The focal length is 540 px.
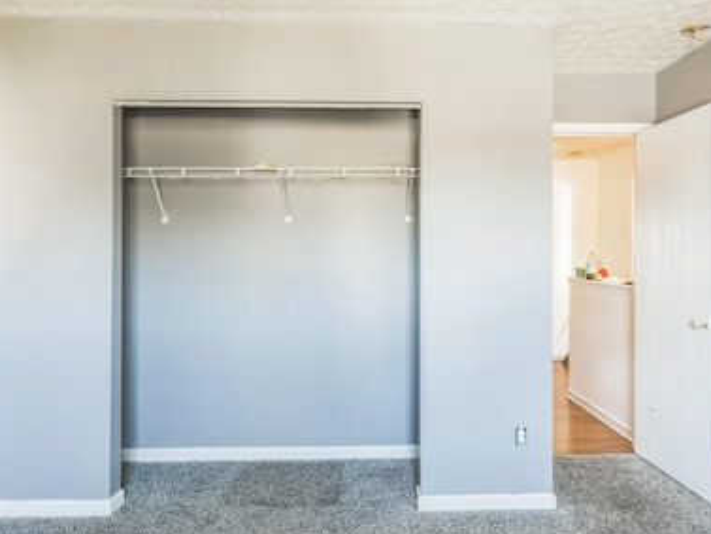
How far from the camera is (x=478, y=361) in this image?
9.23ft

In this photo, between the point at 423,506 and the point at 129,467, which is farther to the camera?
the point at 129,467

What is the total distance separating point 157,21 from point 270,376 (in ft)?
6.94

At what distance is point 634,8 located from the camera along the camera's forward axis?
8.73 feet

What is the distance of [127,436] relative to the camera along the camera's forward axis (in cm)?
349

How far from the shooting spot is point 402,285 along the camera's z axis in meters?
3.56

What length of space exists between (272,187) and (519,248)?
161cm

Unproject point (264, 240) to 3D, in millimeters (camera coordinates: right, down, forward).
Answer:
(-577, -162, 3540)

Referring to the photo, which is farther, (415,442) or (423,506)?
(415,442)

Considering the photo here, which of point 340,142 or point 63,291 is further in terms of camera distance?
point 340,142

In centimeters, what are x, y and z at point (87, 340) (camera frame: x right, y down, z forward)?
(-136, 38, 281)

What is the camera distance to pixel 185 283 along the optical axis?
11.5ft

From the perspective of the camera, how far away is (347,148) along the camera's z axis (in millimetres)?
3533

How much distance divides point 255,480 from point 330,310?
1134mm

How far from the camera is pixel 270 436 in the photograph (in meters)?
3.52

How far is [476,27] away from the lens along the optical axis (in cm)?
285

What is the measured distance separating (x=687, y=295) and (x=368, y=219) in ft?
6.31

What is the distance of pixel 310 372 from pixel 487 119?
1892 millimetres

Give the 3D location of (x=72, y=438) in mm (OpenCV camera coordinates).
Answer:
(-1444, 885, 2794)

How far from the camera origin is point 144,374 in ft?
11.5

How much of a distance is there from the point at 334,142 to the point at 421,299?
128 centimetres
